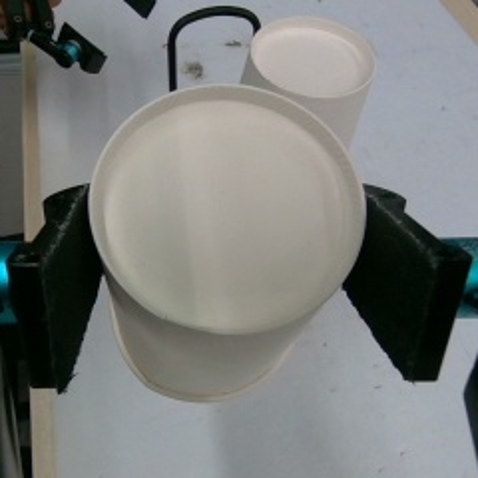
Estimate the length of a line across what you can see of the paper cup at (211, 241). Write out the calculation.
True size ~ 5.8 cm
Endpoints: (105, 267), (362, 205)
Size in the image = sqrt((362 - 105)**2 + (267 - 205)**2) = 264 px
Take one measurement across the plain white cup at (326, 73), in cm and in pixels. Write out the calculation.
True size ~ 5.4 cm
Endpoints: (257, 32), (365, 96)
Size in the image = sqrt((365 - 257)**2 + (96 - 32)**2) = 126 px
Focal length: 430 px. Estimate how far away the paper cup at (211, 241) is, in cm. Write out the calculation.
Distance = focal length * true size / size in the image = 430 * 5.8 / 264 = 9.4 cm
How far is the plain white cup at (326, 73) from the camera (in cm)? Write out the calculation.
Distance = focal length * true size / size in the image = 430 * 5.4 / 126 = 18.4 cm
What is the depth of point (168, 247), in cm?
9.4
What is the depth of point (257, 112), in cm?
11.0
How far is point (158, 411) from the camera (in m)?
0.29
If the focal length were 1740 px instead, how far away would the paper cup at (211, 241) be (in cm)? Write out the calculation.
Distance = focal length * true size / size in the image = 1740 * 5.8 / 264 = 38.2 cm
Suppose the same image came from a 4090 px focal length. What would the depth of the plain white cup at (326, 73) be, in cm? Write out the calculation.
Distance = focal length * true size / size in the image = 4090 * 5.4 / 126 = 175.3 cm
